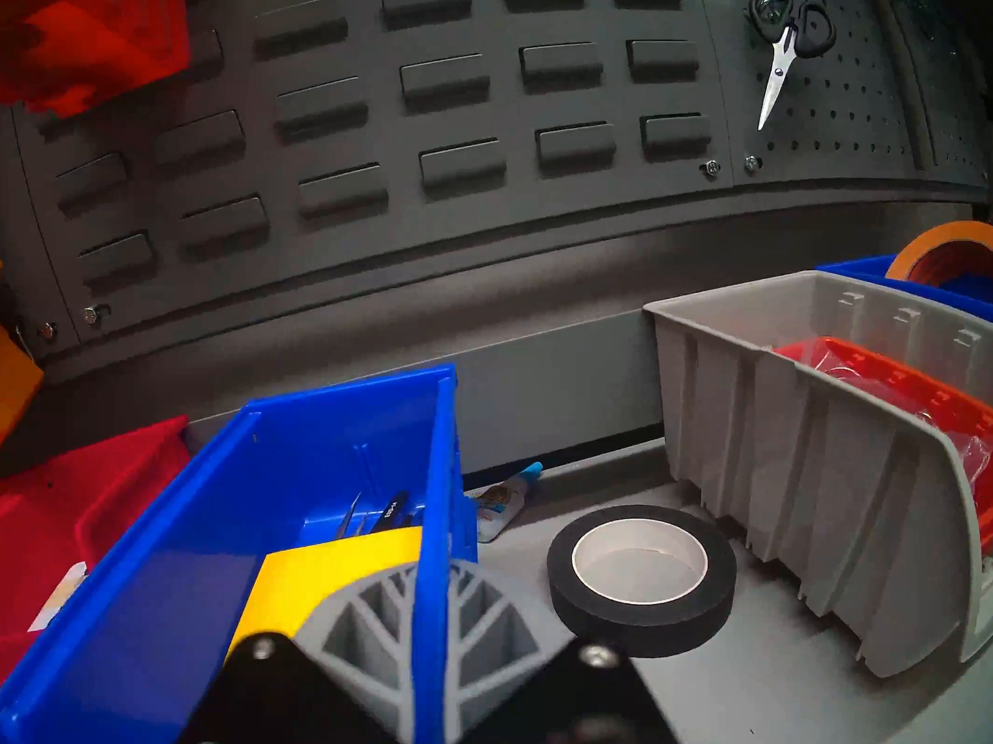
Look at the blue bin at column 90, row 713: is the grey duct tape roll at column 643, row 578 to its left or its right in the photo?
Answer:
right
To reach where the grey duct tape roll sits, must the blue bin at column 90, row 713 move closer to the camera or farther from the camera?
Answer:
farther
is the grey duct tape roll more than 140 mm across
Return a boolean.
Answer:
False
